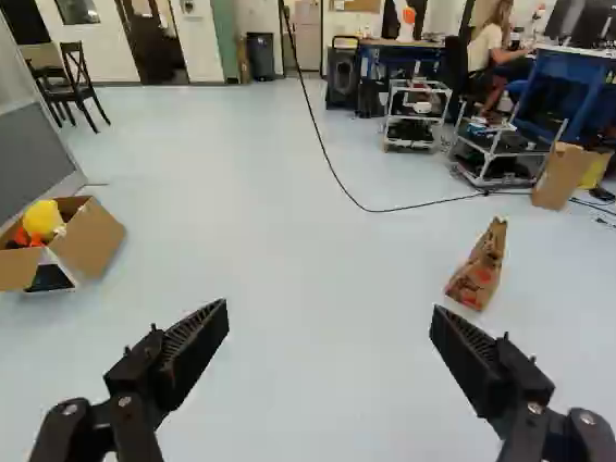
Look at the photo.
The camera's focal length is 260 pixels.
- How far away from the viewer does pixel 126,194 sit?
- ~2.19 meters.
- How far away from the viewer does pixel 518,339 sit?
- ~1.03 meters.
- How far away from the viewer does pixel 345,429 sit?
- ~0.81 meters.
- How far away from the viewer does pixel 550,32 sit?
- ~2.79 meters.
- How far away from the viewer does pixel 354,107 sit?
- ~4.49 meters.
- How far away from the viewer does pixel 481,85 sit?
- ~3.05 meters.
